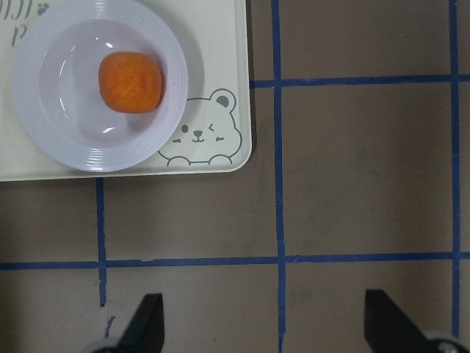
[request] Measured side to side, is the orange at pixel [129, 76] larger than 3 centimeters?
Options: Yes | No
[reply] Yes
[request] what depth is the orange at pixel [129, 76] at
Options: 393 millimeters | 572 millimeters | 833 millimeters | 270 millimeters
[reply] 393 millimeters
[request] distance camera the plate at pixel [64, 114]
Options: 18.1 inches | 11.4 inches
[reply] 18.1 inches
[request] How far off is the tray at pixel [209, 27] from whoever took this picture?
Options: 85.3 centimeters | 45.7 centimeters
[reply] 45.7 centimeters
